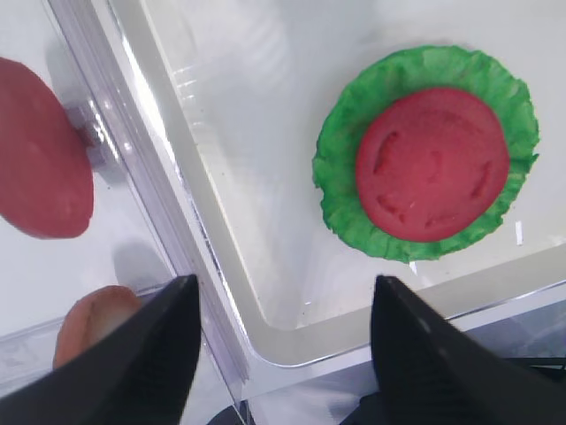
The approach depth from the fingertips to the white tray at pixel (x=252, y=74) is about 13.5cm.
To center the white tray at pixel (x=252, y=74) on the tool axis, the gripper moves 1.6cm to the left and 4.4cm up.
